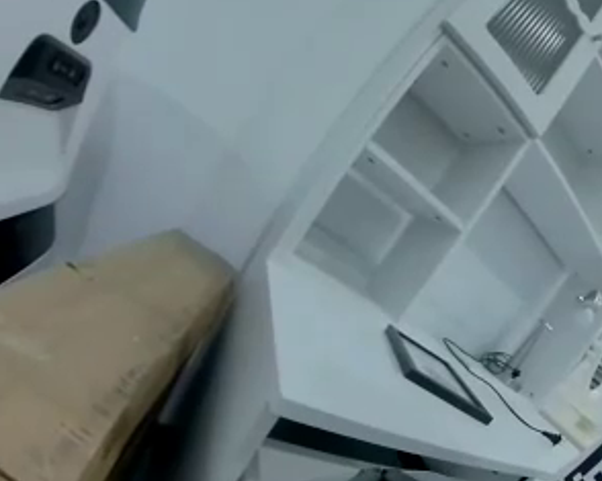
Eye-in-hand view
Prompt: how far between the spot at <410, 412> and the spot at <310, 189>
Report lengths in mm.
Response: 397 mm

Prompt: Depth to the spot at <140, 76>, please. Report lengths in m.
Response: 0.681 m

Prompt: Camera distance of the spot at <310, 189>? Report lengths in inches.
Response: 21.5 in

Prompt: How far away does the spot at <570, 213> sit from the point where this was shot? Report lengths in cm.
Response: 62.5 cm

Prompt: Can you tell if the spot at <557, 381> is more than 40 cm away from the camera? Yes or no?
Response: Yes

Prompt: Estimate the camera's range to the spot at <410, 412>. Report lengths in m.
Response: 0.252 m

